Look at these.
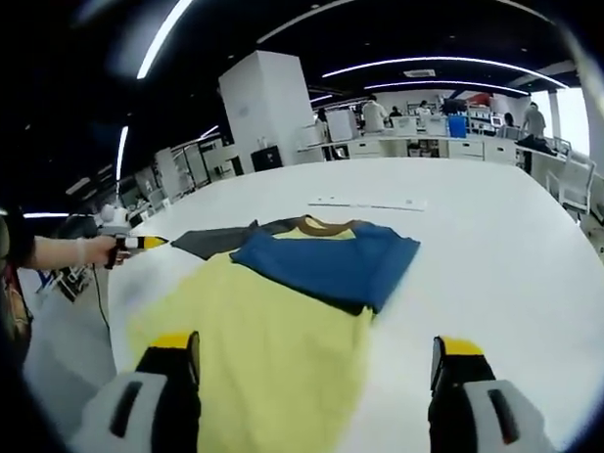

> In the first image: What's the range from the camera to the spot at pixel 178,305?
0.278 meters
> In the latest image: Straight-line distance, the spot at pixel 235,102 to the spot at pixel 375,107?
2.697 meters
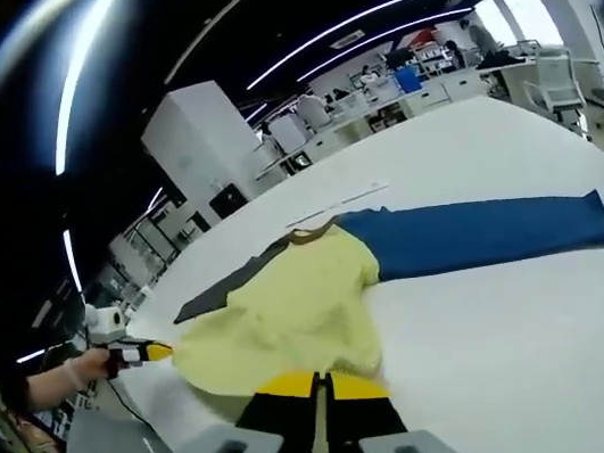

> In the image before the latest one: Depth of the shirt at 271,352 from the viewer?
0.176 meters
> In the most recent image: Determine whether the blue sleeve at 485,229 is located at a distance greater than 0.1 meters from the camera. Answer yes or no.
yes
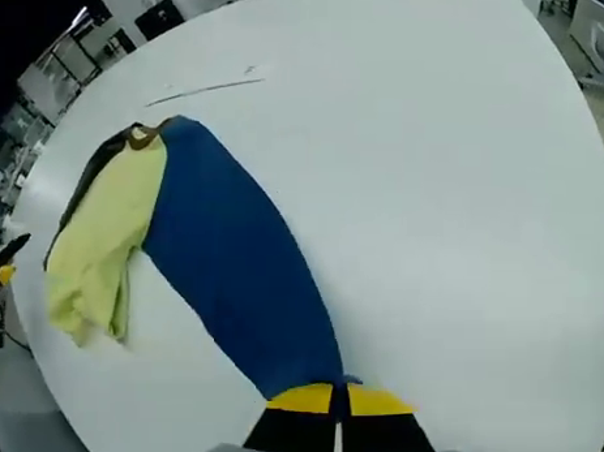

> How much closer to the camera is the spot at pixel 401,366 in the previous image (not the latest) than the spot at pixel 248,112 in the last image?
0.145 meters
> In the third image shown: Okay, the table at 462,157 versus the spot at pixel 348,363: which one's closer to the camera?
the spot at pixel 348,363
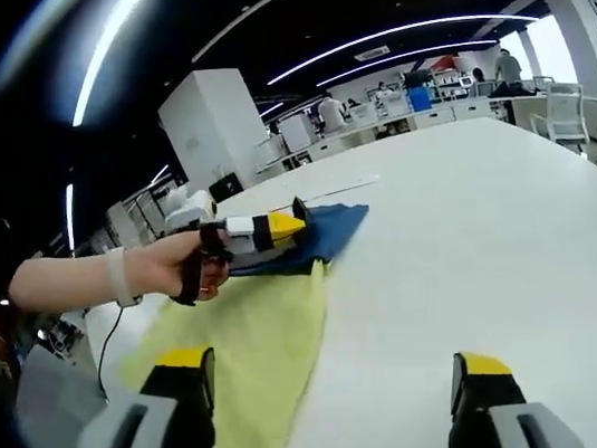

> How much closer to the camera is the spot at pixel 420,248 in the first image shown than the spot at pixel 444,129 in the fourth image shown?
0.429 meters
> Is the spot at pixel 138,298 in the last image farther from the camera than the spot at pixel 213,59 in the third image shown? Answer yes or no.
no
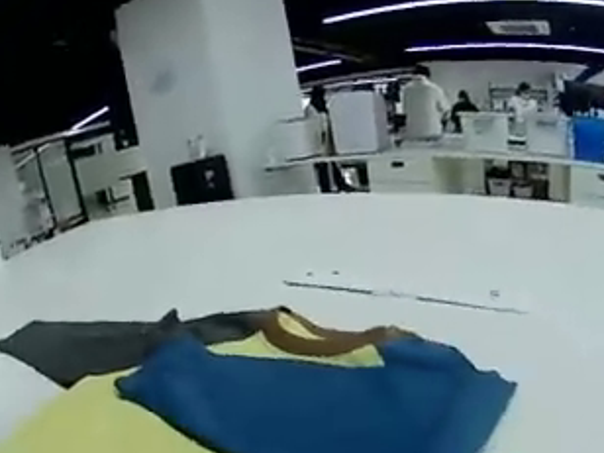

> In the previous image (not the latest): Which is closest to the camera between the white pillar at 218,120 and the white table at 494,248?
the white table
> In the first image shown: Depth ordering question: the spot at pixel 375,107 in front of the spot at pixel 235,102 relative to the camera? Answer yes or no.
no
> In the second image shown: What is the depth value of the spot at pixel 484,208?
0.246 meters
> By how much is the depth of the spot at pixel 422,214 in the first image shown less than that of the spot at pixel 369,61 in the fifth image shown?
5.835 meters
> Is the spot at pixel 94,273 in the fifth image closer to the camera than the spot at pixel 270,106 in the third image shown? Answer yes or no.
no
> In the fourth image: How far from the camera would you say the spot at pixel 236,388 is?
0.154 meters
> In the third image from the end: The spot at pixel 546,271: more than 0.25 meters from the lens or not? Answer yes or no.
no
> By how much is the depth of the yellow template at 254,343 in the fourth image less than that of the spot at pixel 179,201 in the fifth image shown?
2.703 meters
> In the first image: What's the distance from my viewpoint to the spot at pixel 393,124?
1.867 meters
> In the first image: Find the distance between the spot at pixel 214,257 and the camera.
0.385 meters
